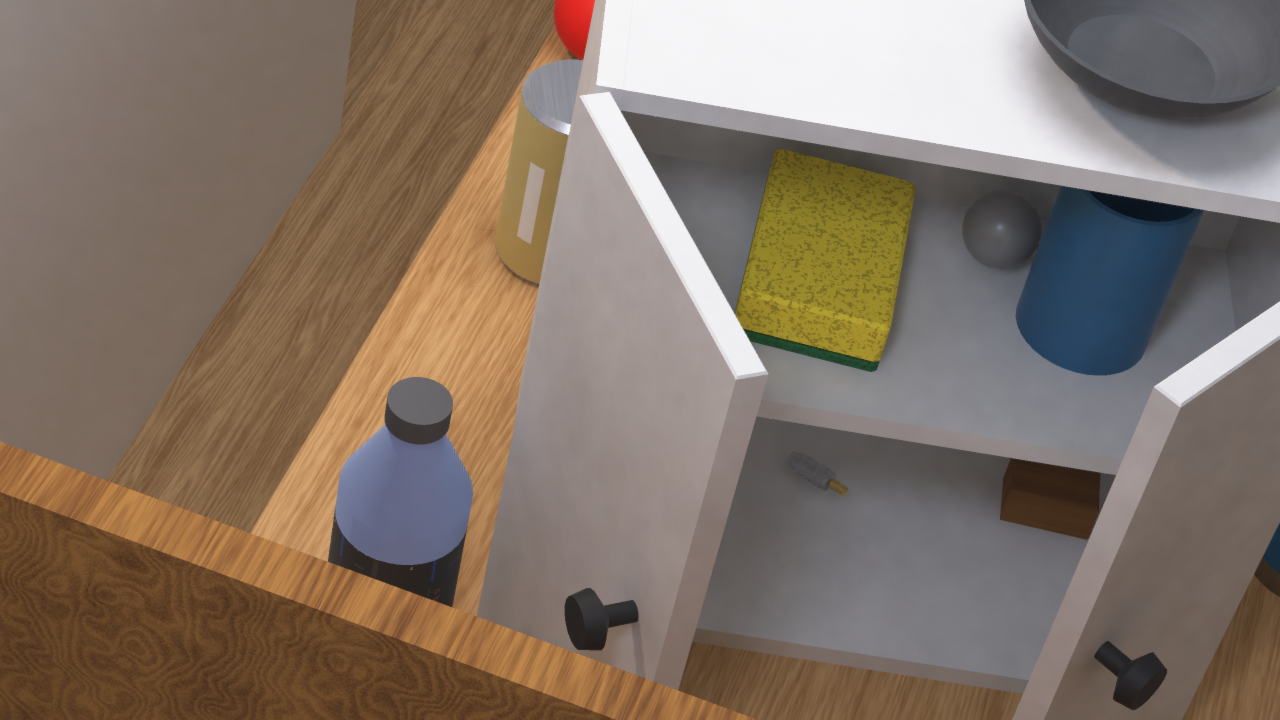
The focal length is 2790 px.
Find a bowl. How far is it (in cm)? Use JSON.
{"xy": [1164, 52], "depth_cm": 126.7}
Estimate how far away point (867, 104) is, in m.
1.211
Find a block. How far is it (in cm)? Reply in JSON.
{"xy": [1050, 497], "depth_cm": 150.7}
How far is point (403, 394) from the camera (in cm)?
126.3
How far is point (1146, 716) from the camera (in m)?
1.384
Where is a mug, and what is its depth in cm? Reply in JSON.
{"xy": [1102, 278], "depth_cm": 132.2}
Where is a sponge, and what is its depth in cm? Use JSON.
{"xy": [825, 260], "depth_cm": 134.5}
